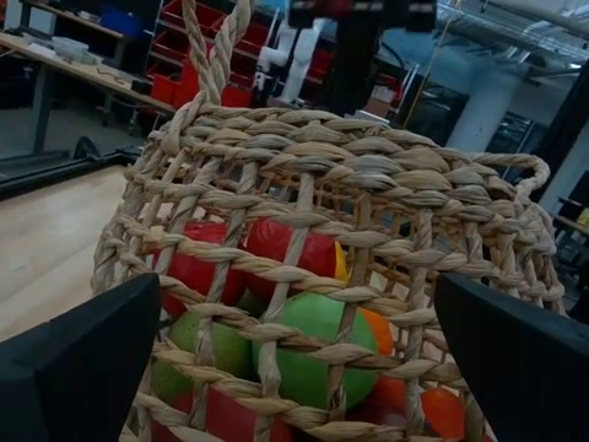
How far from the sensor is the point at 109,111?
4.376 metres

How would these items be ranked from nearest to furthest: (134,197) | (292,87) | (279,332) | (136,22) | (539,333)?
1. (539,333)
2. (279,332)
3. (134,197)
4. (292,87)
5. (136,22)

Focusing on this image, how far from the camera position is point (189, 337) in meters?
0.159

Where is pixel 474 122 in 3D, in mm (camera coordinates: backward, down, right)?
(-5313, -1284, 2324)

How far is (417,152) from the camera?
16.5cm

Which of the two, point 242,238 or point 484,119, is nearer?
point 242,238

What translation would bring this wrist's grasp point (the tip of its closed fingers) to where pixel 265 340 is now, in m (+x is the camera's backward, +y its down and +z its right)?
(-0.030, 0.022, -0.013)

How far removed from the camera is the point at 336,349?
0.450ft

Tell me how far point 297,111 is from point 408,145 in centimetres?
4.9

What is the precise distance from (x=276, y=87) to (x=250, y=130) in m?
2.404

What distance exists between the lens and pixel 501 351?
0.084m

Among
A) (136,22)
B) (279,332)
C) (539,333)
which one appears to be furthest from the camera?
(136,22)

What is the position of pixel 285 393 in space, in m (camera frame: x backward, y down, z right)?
(-0.149, 0.065, -0.004)

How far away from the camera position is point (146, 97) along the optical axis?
226.9 cm

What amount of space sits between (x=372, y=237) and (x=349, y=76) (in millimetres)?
464

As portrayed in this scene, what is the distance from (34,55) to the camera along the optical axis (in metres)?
2.335

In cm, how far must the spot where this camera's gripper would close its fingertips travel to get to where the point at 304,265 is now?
5.2

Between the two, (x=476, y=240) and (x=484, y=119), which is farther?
(x=484, y=119)

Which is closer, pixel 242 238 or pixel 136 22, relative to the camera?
pixel 242 238

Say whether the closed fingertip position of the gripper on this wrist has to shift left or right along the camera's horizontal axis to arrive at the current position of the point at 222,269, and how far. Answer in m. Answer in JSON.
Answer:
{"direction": "left", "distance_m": 0.030}

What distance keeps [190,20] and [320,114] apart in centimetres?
17.8

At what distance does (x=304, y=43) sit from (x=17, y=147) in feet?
8.164

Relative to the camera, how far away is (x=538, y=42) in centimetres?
504.9

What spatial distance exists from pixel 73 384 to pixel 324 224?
0.104 m

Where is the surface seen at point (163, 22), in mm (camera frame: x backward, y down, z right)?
(-4471, -2283, -1507)

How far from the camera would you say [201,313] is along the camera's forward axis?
0.146 m

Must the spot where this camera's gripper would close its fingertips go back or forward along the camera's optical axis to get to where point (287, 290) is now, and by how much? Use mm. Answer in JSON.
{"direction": "forward", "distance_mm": 36}
